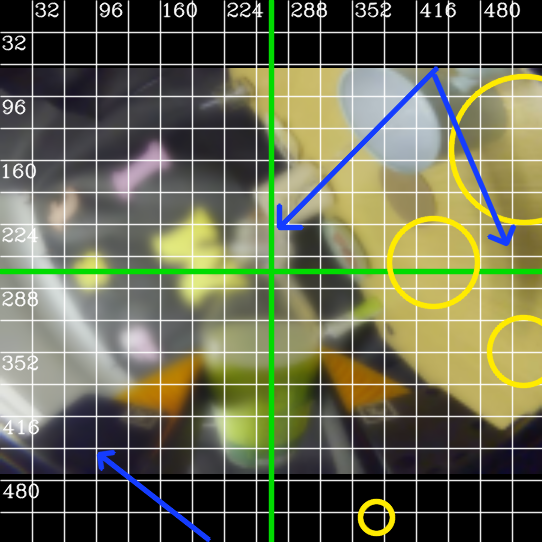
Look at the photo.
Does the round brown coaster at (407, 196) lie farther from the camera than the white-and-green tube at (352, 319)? No.
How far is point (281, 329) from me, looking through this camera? 105 mm.
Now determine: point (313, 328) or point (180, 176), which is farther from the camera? Point (180, 176).
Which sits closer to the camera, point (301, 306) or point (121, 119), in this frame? Point (301, 306).
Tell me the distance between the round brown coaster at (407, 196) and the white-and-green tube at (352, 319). 447 mm.
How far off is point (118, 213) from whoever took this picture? 859 mm.
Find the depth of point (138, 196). 829 mm.
